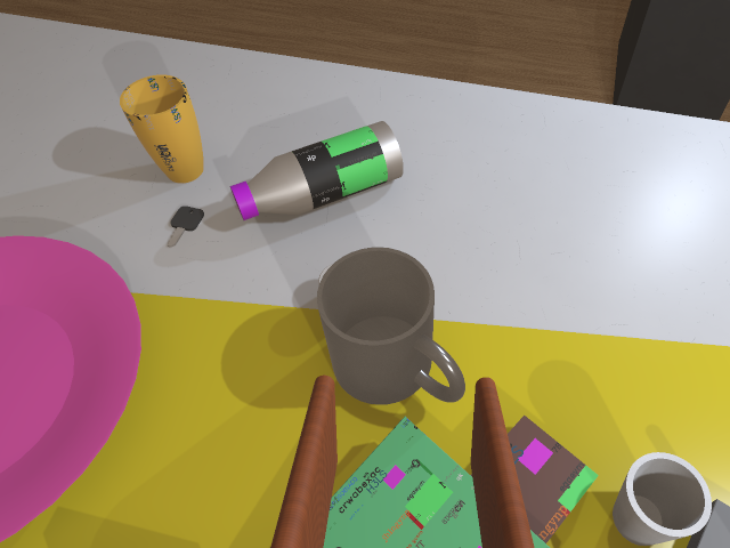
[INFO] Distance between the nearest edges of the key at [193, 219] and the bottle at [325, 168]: 3.4 centimeters
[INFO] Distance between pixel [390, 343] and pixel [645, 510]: 19.1 centimeters
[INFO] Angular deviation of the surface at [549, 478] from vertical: 90 deg
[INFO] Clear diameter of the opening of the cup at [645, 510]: 3.8 centimeters
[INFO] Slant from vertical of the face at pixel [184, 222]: 89 deg
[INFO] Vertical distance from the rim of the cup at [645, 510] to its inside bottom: 5.1 centimeters
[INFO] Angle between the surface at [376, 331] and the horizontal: 0 deg
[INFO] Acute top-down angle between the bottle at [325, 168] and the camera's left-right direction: 24 deg
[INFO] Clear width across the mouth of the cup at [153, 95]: 4.8 centimeters
